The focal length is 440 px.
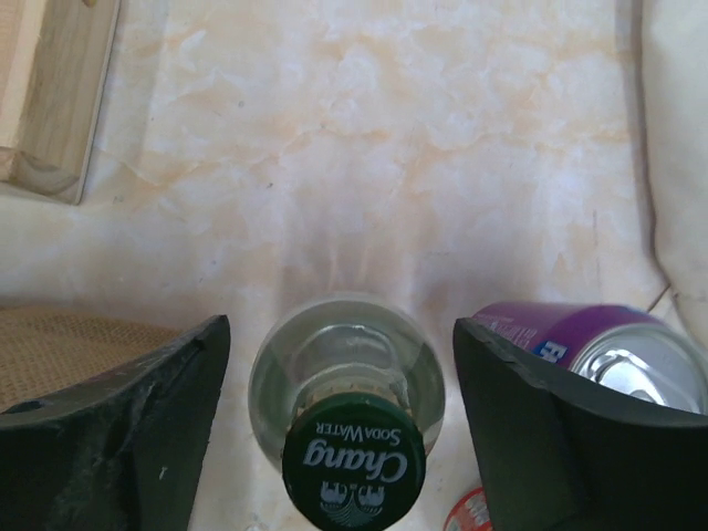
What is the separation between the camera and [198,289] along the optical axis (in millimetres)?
244

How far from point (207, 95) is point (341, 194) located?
97mm

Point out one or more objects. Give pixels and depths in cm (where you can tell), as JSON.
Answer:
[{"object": "purple-sided can", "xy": [586, 344], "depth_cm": 13.7}, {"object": "glass bottle", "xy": [349, 377]}]

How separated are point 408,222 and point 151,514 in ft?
0.632

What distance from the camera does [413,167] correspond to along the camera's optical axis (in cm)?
25.3

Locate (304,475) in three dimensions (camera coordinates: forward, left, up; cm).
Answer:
(7.8, 0.9, -3.7)

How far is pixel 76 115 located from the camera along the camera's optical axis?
227mm

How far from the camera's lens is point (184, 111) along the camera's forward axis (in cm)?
25.0

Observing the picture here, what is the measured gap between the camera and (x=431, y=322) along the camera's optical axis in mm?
247

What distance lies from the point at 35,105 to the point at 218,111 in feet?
0.288

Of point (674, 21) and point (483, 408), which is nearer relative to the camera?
point (483, 408)

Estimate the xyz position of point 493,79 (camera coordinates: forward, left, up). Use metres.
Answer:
(0.258, -0.084, 0.114)

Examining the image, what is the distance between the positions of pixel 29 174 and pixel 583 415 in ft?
0.793

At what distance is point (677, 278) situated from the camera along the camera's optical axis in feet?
0.784

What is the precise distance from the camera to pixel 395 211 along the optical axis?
251mm

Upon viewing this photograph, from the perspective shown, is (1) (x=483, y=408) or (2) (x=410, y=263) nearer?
(1) (x=483, y=408)

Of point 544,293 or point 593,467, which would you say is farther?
point 544,293

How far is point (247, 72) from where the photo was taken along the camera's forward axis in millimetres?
253
